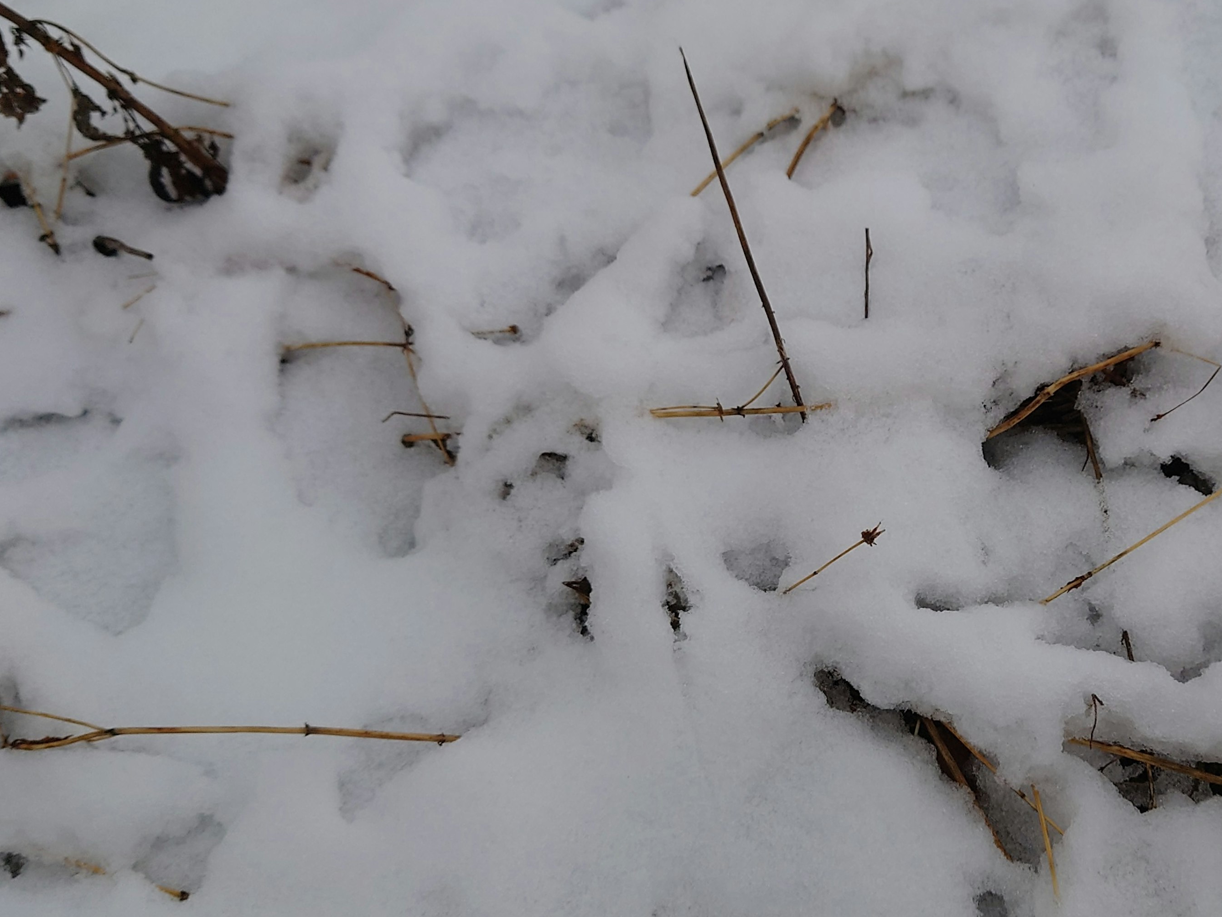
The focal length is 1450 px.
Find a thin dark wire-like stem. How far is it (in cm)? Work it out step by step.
Location: (747, 251)
Endpoints: (686, 54), (807, 419)
Apparent size = sqrt((807 - 686)^2 + (419 - 54)^2) = 385 px
Physical size ≈ 18.4 cm
Distance = focal length * physical size / apparent size = 1450 * 18.4 / 385 = 69.3 cm
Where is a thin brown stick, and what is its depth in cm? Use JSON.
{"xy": [156, 730], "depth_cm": 71.9}
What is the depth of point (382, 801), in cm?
70.8
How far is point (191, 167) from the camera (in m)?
0.844
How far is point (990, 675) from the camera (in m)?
0.685
